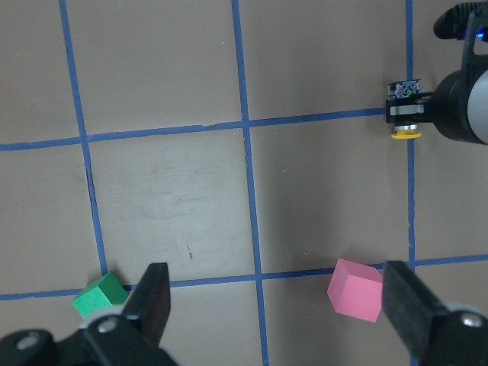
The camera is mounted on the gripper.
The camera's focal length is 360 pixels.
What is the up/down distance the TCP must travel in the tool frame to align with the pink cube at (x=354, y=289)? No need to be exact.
Down: 18 centimeters
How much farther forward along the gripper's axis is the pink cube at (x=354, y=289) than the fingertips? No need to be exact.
Approx. 31 centimeters
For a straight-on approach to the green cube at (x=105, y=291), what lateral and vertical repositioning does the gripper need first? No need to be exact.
Left: 23 centimeters, down: 19 centimeters
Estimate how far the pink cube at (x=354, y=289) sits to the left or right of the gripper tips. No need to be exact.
Right: 13 centimeters
